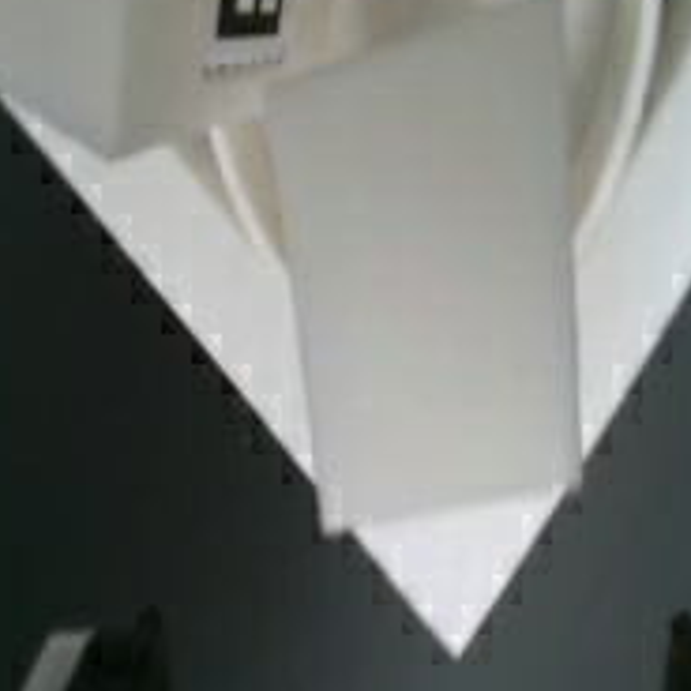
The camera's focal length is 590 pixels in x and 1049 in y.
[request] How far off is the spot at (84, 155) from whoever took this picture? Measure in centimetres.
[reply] 14.9 cm
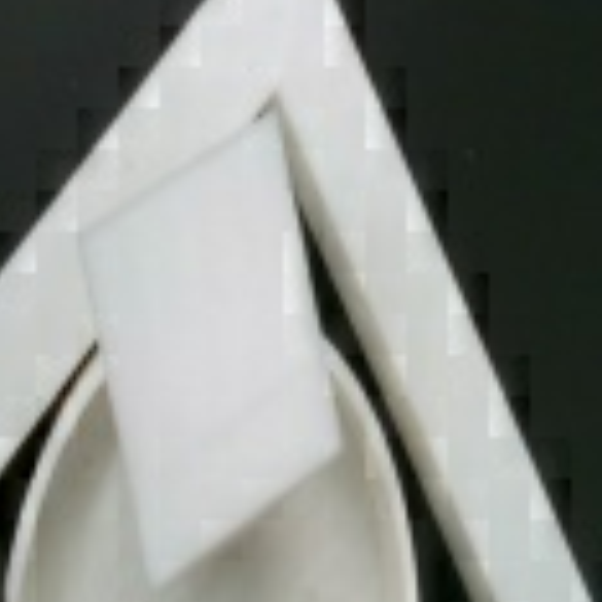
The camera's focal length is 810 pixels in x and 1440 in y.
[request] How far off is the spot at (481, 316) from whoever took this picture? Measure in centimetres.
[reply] 24.4 cm
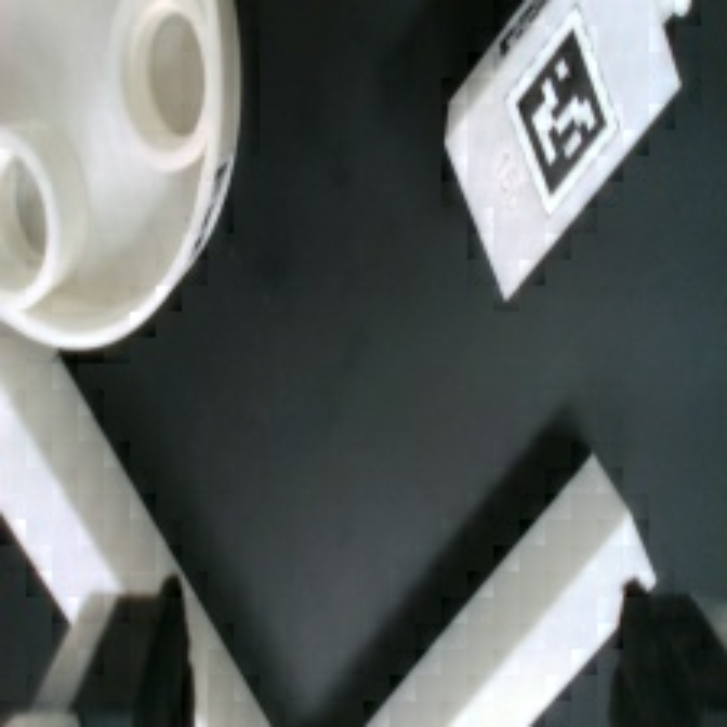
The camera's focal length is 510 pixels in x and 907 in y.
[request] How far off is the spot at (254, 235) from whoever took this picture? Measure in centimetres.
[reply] 19.3 cm
